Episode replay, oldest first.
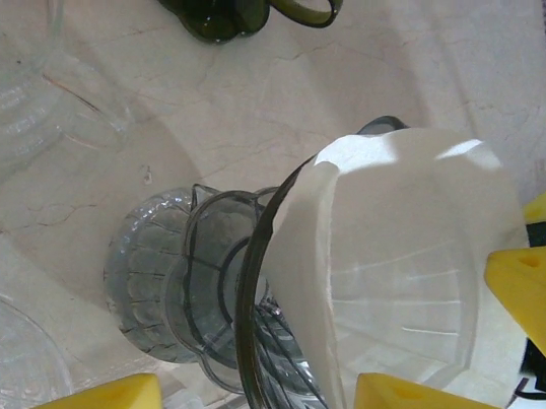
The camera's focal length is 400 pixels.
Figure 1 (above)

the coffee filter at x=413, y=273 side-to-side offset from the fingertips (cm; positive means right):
6
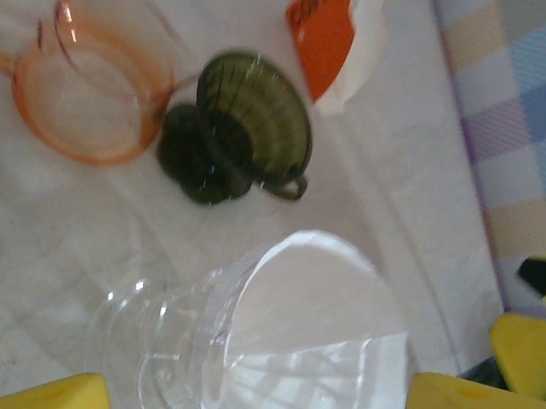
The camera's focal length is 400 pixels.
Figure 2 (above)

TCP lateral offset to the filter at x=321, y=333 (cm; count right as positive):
3
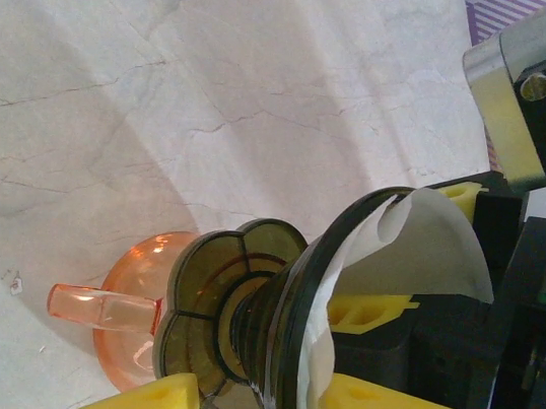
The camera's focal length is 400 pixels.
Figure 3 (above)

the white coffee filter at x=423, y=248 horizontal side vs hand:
right
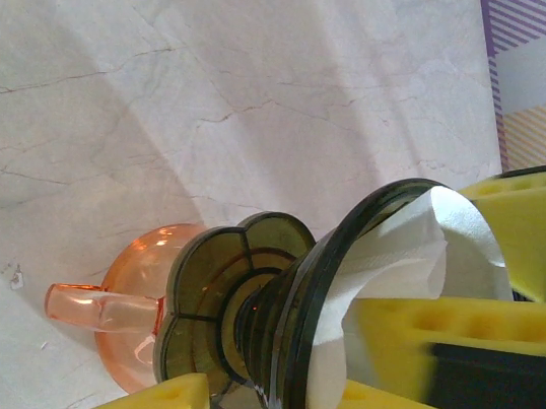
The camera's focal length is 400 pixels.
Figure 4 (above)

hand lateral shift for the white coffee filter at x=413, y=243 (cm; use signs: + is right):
4
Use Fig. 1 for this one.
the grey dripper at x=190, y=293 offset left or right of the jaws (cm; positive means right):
-3
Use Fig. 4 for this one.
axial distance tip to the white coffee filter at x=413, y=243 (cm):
2
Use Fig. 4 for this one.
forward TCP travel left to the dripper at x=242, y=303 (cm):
7
